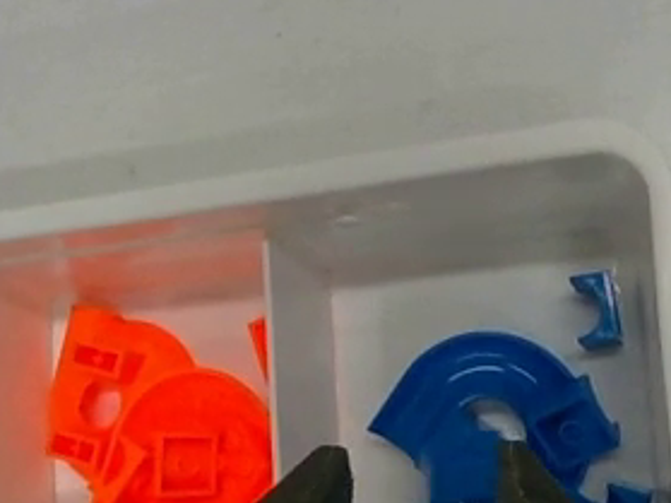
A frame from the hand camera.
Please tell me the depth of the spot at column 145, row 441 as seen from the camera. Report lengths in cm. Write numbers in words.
twenty-four centimetres
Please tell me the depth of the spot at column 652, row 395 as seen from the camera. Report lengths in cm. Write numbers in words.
twenty-one centimetres
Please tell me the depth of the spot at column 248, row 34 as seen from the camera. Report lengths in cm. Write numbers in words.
twenty-eight centimetres
